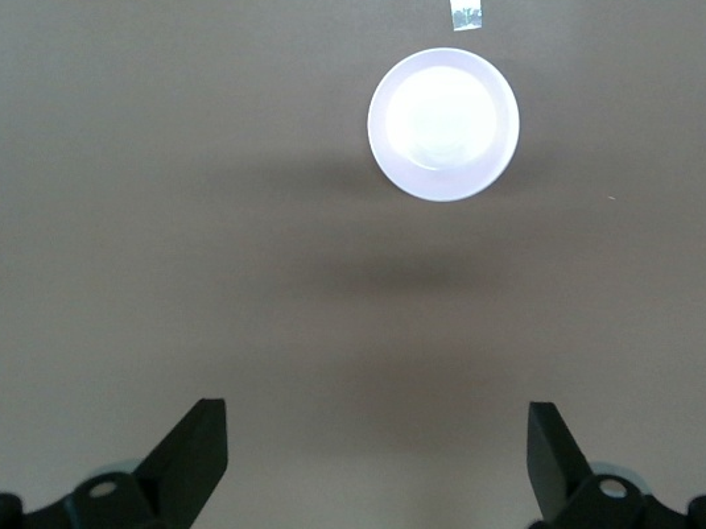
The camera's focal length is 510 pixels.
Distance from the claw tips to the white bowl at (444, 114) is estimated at 12.5 inches.
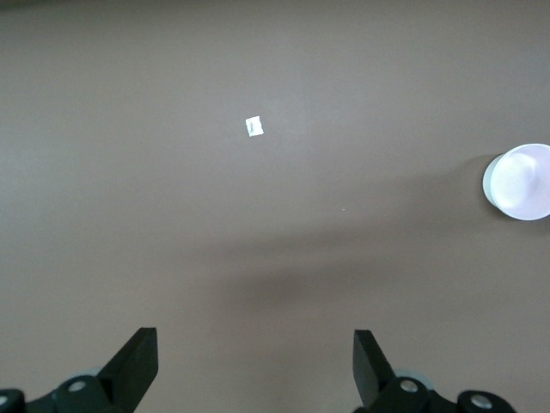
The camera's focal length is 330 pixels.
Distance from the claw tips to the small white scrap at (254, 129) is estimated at 17.6 inches.
